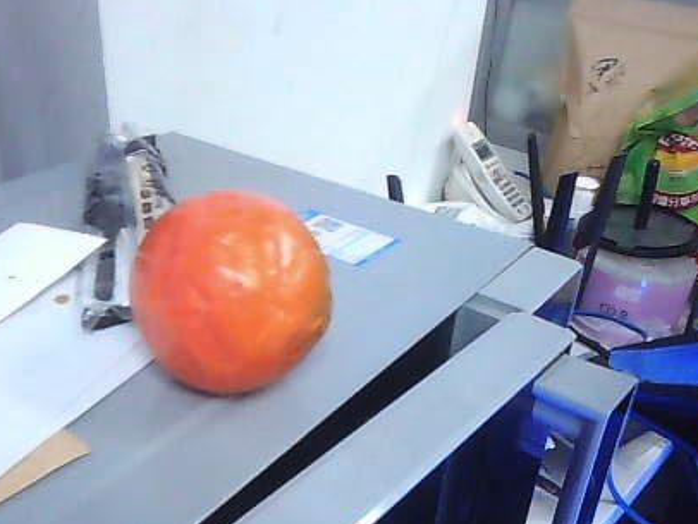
(1) If you stood in front of the camera facing into its lens, which hand would be on the side of the orange near (229, 272): left or right?
A) left
B) right
Solution: B
(2) If an object sitting exactly at the photo's centre swapped places with the orange near (229, 272), which way would that object move, left or right?
A) left
B) right
Solution: A
